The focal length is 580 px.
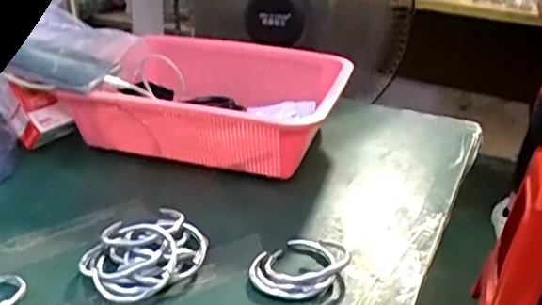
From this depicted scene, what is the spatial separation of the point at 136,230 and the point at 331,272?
0.159m

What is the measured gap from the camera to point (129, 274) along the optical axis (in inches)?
17.26

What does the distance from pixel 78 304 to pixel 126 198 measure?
0.152 meters

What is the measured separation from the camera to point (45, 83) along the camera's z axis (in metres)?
0.576

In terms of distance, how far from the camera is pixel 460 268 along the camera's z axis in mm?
1557

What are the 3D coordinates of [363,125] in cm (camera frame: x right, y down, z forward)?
(11.6, -3.4, 72.4)

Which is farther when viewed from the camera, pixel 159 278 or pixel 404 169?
pixel 404 169

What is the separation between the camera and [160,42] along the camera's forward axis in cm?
75.8

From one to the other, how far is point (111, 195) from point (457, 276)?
1.210 m

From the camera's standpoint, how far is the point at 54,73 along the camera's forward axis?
1.846 feet

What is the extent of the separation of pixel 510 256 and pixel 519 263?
22 millimetres

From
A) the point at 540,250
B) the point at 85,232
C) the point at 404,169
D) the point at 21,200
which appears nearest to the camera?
the point at 85,232

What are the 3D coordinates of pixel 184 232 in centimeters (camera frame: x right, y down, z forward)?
(-7.1, 6.6, 47.8)

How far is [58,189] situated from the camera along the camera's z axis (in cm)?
56.9

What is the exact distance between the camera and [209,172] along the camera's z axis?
0.594 meters

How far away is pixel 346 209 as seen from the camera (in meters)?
0.544

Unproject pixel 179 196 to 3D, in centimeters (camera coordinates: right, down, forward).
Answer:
(-8.9, 4.2, 56.1)

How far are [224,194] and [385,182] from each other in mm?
164

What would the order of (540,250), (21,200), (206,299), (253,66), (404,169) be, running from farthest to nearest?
(540,250) → (253,66) → (404,169) → (21,200) → (206,299)

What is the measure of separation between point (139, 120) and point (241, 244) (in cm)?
17.9

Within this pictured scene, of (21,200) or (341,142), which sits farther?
(341,142)

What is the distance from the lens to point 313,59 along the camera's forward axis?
2.263 ft

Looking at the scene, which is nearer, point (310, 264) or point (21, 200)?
point (310, 264)
